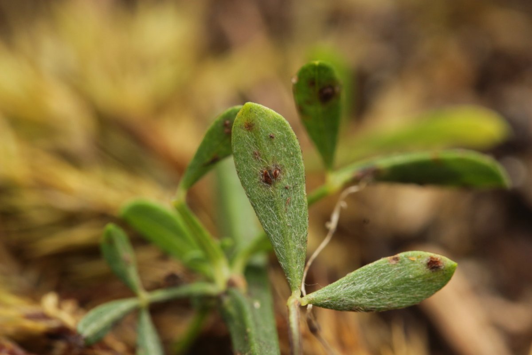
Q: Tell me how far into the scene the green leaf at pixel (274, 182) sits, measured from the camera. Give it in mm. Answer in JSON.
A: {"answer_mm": 35}
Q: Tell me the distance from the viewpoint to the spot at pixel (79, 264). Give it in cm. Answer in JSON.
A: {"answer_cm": 5.3}
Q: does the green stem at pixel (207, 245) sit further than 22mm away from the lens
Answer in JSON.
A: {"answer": true}
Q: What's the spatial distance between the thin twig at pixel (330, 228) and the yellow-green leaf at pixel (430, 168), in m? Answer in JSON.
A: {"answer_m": 0.008}
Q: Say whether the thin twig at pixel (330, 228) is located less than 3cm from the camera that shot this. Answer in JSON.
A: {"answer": false}
